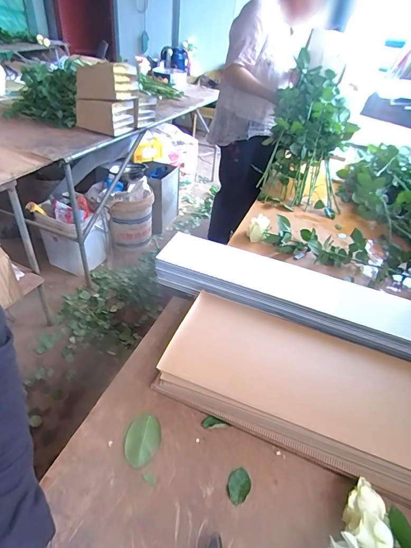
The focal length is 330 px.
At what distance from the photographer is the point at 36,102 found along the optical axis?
139.2 cm

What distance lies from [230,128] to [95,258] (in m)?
0.953

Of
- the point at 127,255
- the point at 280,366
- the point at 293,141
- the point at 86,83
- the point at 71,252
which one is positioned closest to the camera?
the point at 280,366

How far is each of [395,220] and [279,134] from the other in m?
0.517

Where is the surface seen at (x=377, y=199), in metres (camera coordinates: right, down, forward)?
(0.596, -0.259, 1.136)

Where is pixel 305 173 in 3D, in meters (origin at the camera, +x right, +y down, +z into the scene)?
(0.361, -0.363, 1.181)

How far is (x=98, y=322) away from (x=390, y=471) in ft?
4.390

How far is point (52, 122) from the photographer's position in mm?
1438

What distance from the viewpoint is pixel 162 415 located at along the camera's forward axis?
21.07 inches

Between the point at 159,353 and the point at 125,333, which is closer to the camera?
the point at 159,353

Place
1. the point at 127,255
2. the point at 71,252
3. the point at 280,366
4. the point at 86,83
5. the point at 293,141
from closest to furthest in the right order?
the point at 280,366 → the point at 293,141 → the point at 86,83 → the point at 71,252 → the point at 127,255

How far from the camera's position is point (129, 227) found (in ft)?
6.045

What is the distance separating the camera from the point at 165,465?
18.78 inches

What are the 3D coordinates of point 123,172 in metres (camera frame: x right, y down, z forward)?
(-0.453, -0.564, 1.817)

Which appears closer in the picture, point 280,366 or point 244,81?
point 280,366

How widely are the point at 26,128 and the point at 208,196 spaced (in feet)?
4.557

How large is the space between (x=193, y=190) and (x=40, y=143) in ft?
4.550

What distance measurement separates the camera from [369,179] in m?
1.124

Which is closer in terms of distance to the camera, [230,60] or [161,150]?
[230,60]

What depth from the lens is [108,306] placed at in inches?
64.48

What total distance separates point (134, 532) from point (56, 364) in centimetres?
110.5

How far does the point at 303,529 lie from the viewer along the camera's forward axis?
1.442 ft

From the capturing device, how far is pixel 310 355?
23.26 inches
